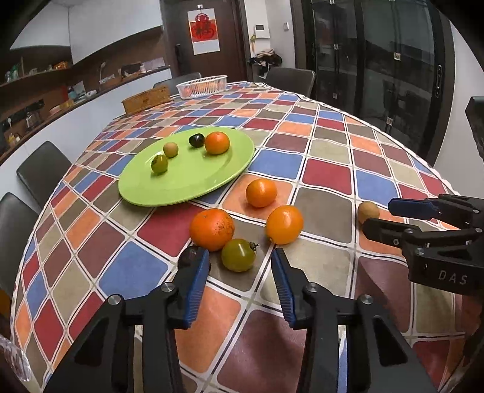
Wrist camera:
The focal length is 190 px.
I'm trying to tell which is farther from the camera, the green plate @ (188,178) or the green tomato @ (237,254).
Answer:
the green plate
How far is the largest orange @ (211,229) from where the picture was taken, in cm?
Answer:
15.0 centimeters
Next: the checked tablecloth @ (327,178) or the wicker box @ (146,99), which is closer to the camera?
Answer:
the checked tablecloth
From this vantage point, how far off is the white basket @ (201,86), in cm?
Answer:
70.2 centimeters
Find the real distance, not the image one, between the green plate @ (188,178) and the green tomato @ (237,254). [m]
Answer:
0.151 meters
